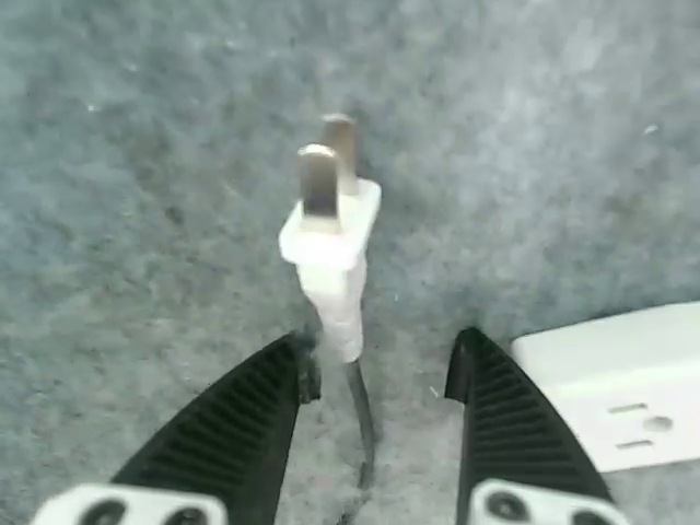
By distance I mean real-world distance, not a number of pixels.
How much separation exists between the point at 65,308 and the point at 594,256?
128mm

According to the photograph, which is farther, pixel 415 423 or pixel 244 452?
pixel 415 423

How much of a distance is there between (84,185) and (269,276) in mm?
44

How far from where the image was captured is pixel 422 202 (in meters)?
0.103

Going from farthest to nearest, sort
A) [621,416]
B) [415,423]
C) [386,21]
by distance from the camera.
[415,423]
[621,416]
[386,21]

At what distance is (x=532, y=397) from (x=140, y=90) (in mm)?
96

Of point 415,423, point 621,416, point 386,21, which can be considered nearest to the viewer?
point 386,21

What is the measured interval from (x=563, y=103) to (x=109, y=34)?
0.272 feet

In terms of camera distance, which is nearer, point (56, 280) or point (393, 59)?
point (393, 59)

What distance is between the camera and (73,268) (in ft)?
0.389

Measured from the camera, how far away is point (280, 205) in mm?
105

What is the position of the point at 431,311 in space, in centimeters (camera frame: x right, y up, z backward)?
(1.7, -1.2, -11.8)

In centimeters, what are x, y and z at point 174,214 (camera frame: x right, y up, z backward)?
(-4.1, 1.1, -10.9)

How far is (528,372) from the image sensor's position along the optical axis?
0.109m

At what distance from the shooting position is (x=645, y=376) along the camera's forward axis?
0.327ft

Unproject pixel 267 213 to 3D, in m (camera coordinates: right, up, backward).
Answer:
(-0.020, 0.011, -0.107)

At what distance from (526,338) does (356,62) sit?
0.072m

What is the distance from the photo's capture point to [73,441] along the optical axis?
159 mm

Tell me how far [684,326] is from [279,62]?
0.315ft

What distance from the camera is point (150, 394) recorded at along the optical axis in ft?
0.467

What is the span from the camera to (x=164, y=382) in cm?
13.9

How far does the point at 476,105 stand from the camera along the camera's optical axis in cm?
9.1
